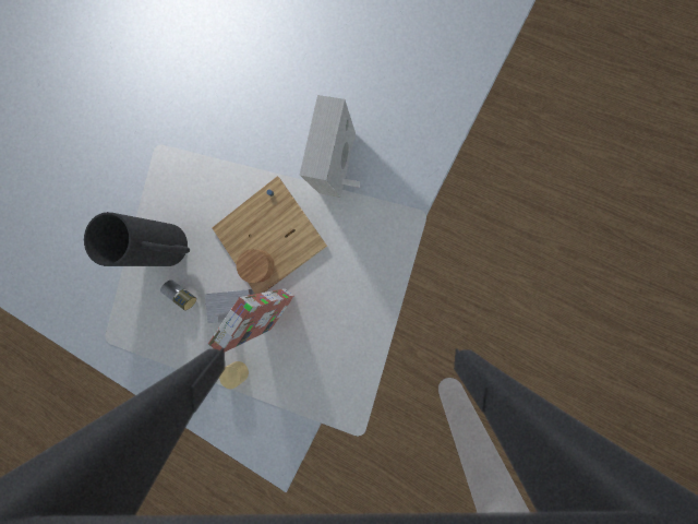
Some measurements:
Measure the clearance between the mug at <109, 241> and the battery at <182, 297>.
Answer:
Approximately 2.4 centimetres
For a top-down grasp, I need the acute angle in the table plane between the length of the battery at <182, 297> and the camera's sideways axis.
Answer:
Approximately 34°
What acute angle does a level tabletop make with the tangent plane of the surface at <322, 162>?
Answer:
Approximately 0°
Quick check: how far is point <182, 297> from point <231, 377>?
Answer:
Approximately 14.6 centimetres
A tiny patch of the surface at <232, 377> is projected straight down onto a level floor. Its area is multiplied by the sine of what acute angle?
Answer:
Approximately 89°
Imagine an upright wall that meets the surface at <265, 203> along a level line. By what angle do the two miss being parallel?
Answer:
Approximately 90°
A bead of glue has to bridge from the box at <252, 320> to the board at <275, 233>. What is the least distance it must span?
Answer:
Approximately 1.4 centimetres
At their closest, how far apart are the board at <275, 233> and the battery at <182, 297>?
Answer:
Approximately 8.6 centimetres
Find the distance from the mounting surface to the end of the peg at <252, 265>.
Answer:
Approximately 2.4 centimetres
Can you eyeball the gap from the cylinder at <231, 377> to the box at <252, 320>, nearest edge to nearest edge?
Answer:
Approximately 7.1 centimetres
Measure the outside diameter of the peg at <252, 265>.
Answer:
Approximately 5.0 centimetres
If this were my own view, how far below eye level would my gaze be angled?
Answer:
Approximately 81°
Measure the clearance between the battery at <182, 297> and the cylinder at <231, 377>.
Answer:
Approximately 11.2 centimetres
